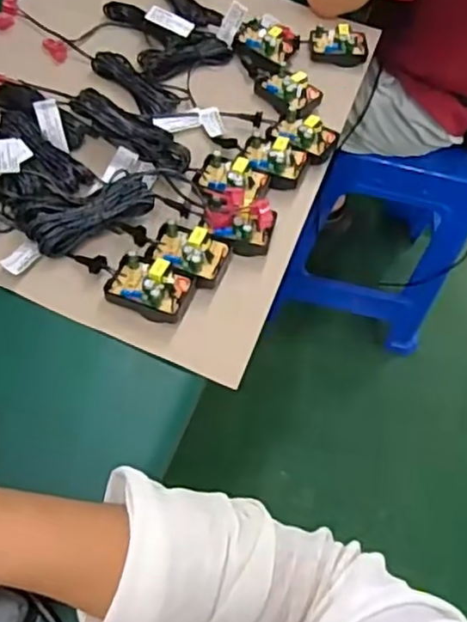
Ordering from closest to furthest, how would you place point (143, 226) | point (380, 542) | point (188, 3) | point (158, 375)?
point (158, 375) < point (143, 226) < point (188, 3) < point (380, 542)

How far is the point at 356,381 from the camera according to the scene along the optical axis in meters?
1.55

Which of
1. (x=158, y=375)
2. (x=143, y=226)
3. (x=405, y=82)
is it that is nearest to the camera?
(x=158, y=375)

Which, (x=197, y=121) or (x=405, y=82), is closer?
(x=197, y=121)

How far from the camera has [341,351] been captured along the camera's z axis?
152.3cm

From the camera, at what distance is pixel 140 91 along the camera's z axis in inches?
23.67

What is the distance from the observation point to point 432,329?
5.198 ft

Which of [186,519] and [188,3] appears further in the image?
[188,3]

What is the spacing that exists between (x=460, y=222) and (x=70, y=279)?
0.89 m

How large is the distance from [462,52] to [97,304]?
68.3 cm

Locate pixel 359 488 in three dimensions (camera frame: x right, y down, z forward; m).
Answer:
(0.223, 0.312, 1.243)

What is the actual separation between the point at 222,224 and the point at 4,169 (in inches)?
6.90

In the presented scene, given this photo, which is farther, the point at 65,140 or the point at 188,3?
the point at 188,3

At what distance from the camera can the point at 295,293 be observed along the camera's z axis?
4.285 ft

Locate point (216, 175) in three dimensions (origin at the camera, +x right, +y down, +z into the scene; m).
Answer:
(-0.015, -0.115, 0.555)

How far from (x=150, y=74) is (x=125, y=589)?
464 mm

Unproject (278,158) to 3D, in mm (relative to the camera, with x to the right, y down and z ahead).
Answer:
(38, -131, 561)

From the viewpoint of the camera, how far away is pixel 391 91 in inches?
37.82

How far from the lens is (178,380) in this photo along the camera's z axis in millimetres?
454

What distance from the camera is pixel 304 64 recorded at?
2.251 ft

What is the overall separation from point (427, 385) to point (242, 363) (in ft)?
3.81

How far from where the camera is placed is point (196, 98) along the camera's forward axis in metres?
0.61

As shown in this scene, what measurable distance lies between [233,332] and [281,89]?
26.6 cm
